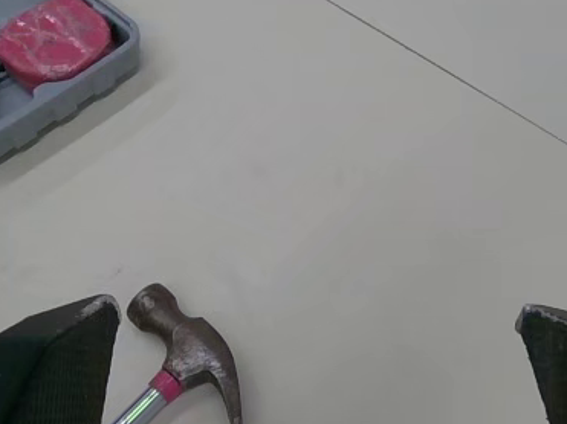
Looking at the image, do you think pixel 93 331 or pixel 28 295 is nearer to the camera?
pixel 93 331

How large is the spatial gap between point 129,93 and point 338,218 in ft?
0.434

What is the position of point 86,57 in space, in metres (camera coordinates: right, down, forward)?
(-0.101, -0.079, 0.315)

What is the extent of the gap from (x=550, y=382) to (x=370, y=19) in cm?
31.1

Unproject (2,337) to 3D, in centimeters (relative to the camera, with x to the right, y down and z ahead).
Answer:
(-3.6, 1.6, 7.4)

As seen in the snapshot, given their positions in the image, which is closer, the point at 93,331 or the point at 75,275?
the point at 93,331

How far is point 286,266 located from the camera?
0.269 metres

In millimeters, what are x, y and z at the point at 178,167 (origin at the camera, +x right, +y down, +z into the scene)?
(-52, -22, 299)

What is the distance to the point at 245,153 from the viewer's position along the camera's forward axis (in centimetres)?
30.5

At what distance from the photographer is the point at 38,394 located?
2.63 inches

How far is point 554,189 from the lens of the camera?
300 mm

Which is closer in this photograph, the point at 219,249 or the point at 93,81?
the point at 219,249

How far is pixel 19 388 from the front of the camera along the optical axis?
64 mm

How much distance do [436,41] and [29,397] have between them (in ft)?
1.111

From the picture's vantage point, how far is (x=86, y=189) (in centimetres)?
29.1

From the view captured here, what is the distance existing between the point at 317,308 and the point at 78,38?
0.192 m

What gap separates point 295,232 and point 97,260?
91 millimetres

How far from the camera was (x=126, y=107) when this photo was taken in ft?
1.048

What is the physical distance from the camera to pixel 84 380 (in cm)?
8.3

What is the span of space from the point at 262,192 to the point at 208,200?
0.026 m

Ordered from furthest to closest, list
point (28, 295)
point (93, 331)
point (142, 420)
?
1. point (28, 295)
2. point (142, 420)
3. point (93, 331)

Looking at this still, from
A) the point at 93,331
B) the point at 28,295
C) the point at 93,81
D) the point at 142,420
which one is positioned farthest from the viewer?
the point at 93,81

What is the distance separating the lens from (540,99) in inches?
13.18
